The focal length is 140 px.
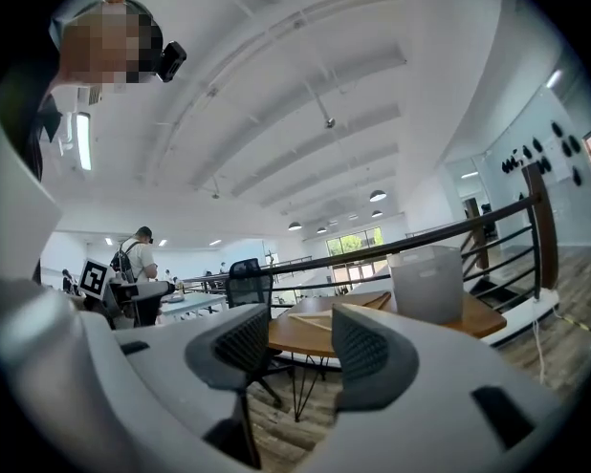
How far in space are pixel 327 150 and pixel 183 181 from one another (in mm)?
4105

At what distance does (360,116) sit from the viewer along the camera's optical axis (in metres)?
2.496

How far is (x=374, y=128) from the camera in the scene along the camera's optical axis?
2.804 meters

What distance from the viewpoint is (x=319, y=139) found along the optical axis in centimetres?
319.9

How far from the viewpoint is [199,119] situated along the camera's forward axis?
1831 mm

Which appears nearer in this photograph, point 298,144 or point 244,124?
point 244,124

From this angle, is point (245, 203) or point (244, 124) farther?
point (245, 203)

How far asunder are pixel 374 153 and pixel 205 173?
16.465 ft

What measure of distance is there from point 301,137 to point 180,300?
3.990 metres

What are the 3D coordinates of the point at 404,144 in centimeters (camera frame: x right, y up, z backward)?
(295.8, 247.4, -289.4)

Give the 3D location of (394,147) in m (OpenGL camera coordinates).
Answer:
(3.096, 2.778, -3.508)

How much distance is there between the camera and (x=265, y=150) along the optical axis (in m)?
3.235

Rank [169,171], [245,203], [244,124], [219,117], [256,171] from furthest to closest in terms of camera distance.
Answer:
[245,203]
[256,171]
[169,171]
[244,124]
[219,117]

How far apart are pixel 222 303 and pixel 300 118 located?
3.578 m

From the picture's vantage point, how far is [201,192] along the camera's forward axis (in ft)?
12.886

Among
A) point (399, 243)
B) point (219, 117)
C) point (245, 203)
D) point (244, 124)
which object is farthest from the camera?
point (245, 203)

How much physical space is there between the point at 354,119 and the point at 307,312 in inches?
151.26

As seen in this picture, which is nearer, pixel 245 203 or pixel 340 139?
pixel 340 139

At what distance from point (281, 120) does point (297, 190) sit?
2.973m

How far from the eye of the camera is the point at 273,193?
5.360m

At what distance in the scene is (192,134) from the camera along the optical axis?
2.065 metres

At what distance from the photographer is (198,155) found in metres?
2.655

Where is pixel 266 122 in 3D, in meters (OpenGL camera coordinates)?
(-0.565, 2.158, -2.272)
